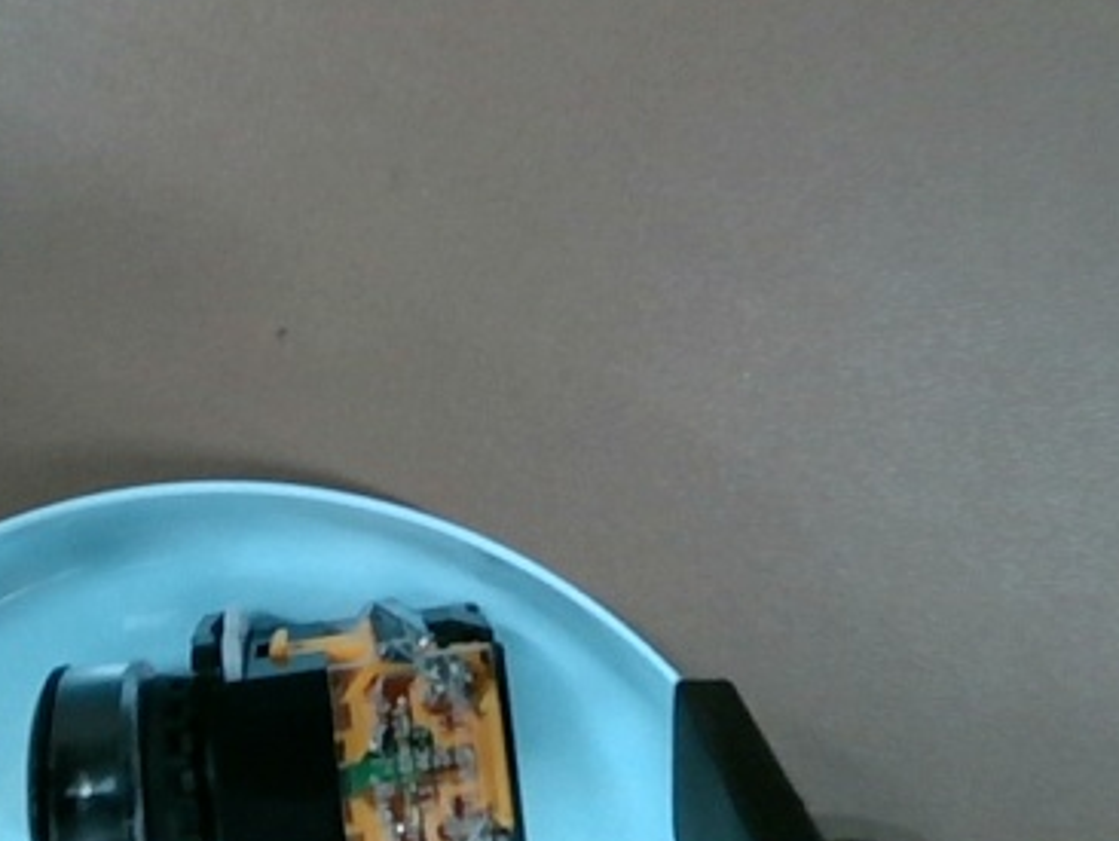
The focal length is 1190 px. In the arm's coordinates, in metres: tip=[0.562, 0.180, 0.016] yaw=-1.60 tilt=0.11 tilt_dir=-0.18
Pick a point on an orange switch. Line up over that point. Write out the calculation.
Orange switch: pixel (331, 753)
Spot straight below the gripper: (329, 710)
Offset right in the image: about 0.000 m
Offset up in the image: about -0.006 m
Image right, in the arm's axes = (cos(yaw), sin(yaw)) = (cos(-1.60), sin(-1.60)) = (-0.029, -1.000)
Image up, in the arm's axes = (-sin(yaw), cos(yaw)) = (1.000, -0.029)
Move = offset right * image right + offset up * image up = 0.000 * (-0.029, -1.000) + (-0.006) * (1.000, -0.029) = (-0.006, 0.000) m
Goal = tip + move = (0.562, 0.180) + (-0.006, 0.000) = (0.556, 0.180) m
Distance to move = sqrt((-0.006)^2 + 0.000^2) = 0.006 m
Lined up to begin with (within 0.02 m)? 0.006 < 0.02, so yes
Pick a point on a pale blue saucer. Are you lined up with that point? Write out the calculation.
Pale blue saucer: pixel (148, 558)
Spot straight below the gripper: (329, 710)
Offset right in the image: about -0.029 m
Offset up in the image: about 0.017 m
Image right, in the arm's axes = (cos(yaw), sin(yaw)) = (cos(-1.60), sin(-1.60)) = (-0.029, -1.000)
Image up, in the arm's axes = (-sin(yaw), cos(yaw)) = (1.000, -0.029)
Move = offset right * image right + offset up * image up = -0.029 * (-0.029, -1.000) + 0.017 * (1.000, -0.029) = (0.018, 0.029) m
Goal = tip + move = (0.562, 0.180) + (0.018, 0.029) = (0.580, 0.209) m
Distance to move = sqrt(0.018^2 + 0.029^2) = 0.034 m
Lined up (within 0.02 m)? 0.034 >= 0.02, so no
